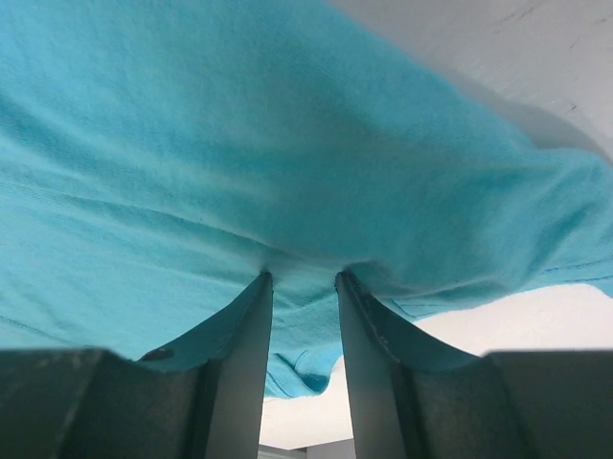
Which of the point at (498, 53) and the point at (354, 212) is at the greater distance from the camera? Use a full sentence.

Between the point at (354, 212) and the point at (498, 53), the one that lies farther from the camera is the point at (354, 212).

Could you check if the point at (488, 229) is closer to the camera than 200 mm? (yes/no)

yes

Is the point at (358, 57) at less than 40 mm from the camera? (yes/no)

no

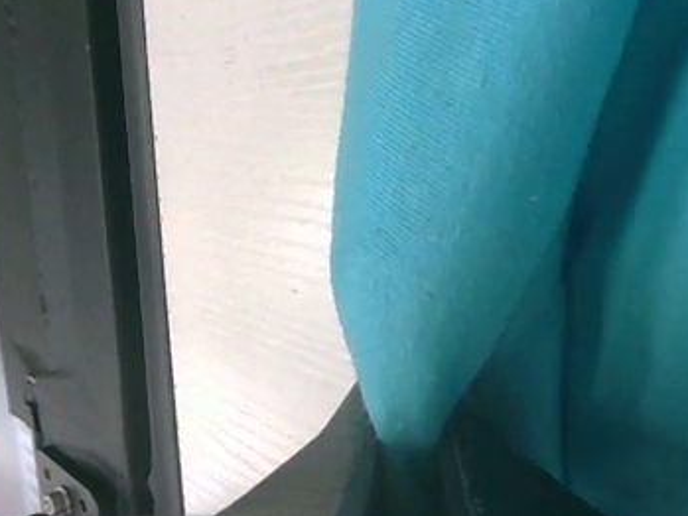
Which of the point at (121, 438) and the point at (296, 318) is at the greater distance from the camera? Use a full sentence.

Between the point at (296, 318) and the point at (121, 438), the one that lies farther from the camera is the point at (121, 438).

Could you check if the point at (245, 192) is closer to the camera than 400 mm? (yes/no)

yes

Is the point at (107, 457) at less than 150 mm from the camera? (yes/no)

no

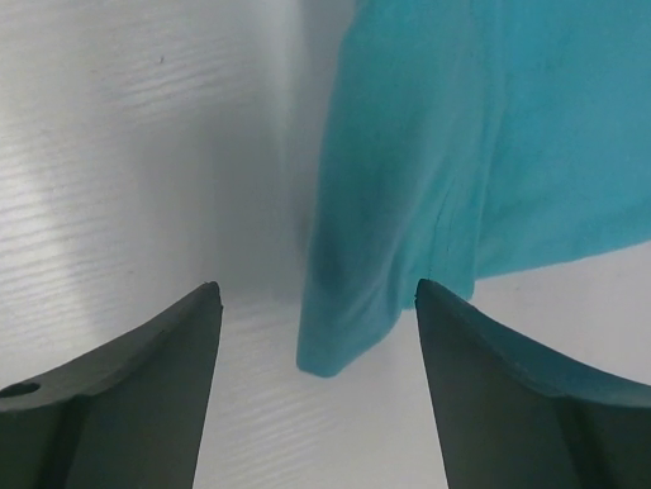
Which of the point at (297, 305) and the point at (347, 82) is at the greater distance from the camera? Use a full sentence.

Between the point at (347, 82) and the point at (297, 305), the one that lies farther from the camera is the point at (297, 305).

Could you check if the point at (547, 169) is closer to the camera than 400 mm? (yes/no)

yes

Is the point at (422, 63) at less than 300 mm from the camera? (yes/no)

yes

